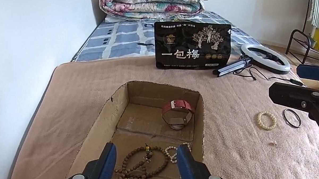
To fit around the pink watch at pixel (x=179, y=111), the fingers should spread 2.3 in.
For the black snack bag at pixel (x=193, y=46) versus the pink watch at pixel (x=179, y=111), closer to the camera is the pink watch.
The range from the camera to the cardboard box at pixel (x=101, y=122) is 11.2 in.
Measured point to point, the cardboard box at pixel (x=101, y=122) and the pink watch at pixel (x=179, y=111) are 5.5 in apart.
